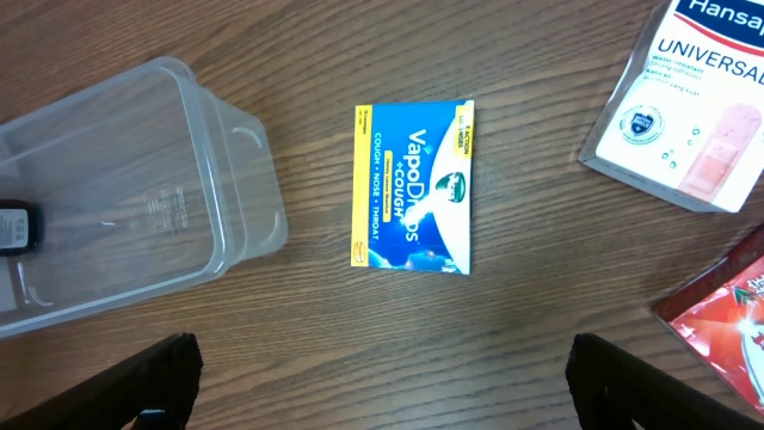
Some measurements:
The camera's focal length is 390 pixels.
Query: Left or right: which way must the jaws travel to line up with the dark bottle seen at (x=19, y=213)?
Result: left
Query: From the fingertips, how far forward (along the gripper axis) is the dark bottle seen at (x=19, y=213)?
Result: 25.3 centimeters
